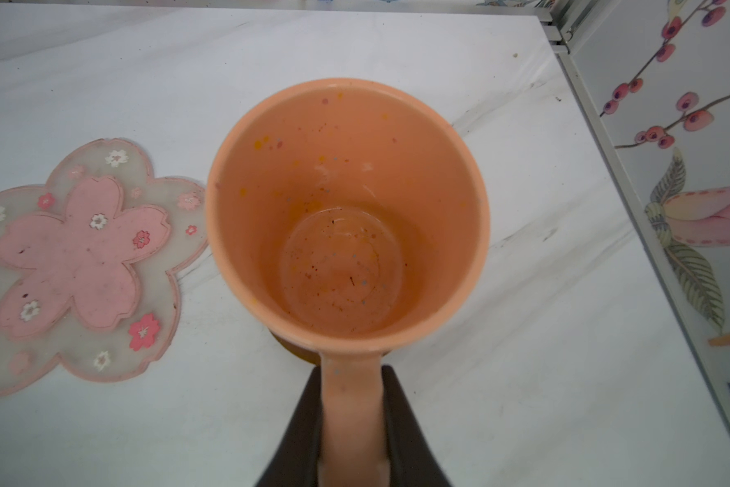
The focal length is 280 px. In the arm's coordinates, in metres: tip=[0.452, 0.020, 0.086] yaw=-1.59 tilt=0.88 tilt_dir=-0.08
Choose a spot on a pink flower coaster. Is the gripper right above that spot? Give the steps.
Pink flower coaster: at (79, 247)
Going straight down, the gripper lands at: (346, 384)
Offset right in the picture ≈ -0.163 m
Offset up in the picture ≈ 0.068 m
Picture right, in the arm's axes = (cos(yaw), sin(yaw)) = (cos(-1.59), sin(-1.59)) = (-0.019, -1.000)
Picture up, in the arm's axes = (-sin(yaw), cos(yaw)) = (1.000, -0.019)
Move = offset right × picture right + offset up × picture up = -0.163 × (-0.019, -1.000) + 0.068 × (1.000, -0.019) = (0.071, 0.162) m
New position = tip + move = (0.452, 0.020) + (0.071, 0.162) = (0.523, 0.182) m
Distance to move = √(0.071² + 0.162²) = 0.177 m
Lined up (within 0.02 m)? 0.177 ≥ 0.02, so no
